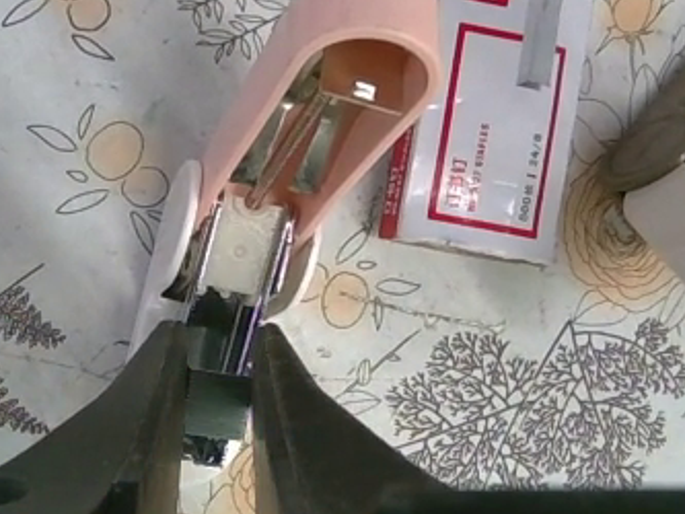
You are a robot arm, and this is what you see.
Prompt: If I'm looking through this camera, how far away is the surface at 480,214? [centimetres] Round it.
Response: About 18 centimetres from the camera.

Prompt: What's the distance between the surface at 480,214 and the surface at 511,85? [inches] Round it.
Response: Looks like 1 inch.

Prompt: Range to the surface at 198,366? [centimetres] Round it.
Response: About 15 centimetres.

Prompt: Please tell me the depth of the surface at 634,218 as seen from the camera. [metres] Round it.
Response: That's 0.18 metres.

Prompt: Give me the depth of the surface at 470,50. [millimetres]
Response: Around 174 millimetres.

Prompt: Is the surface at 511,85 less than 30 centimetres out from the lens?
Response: Yes

